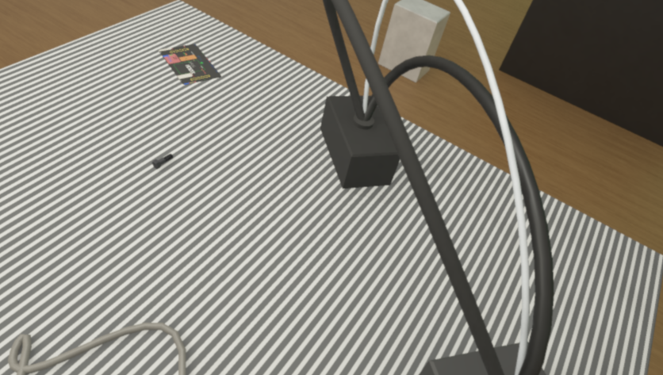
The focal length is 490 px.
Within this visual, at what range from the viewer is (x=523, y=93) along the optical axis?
2314mm

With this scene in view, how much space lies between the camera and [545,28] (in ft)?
7.209

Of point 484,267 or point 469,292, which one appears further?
point 484,267

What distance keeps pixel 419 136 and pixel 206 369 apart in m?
0.394

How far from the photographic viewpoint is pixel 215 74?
25.81 inches

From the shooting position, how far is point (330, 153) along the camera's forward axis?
582 mm

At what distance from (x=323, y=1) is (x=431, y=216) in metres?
0.254

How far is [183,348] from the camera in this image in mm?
390

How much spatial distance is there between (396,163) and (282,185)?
0.419ft

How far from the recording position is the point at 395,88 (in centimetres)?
215.0

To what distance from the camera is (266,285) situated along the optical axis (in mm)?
449

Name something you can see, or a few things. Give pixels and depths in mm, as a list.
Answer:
- card [189,63]: 663 mm

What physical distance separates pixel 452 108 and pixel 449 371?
6.202ft

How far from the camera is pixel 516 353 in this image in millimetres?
366

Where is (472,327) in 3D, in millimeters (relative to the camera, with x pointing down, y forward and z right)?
(86, 300, 86)

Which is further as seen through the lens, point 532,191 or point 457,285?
point 532,191

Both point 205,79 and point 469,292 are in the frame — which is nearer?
point 469,292

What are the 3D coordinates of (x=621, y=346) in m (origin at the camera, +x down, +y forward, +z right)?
(0.153, 0.471, 0.279)
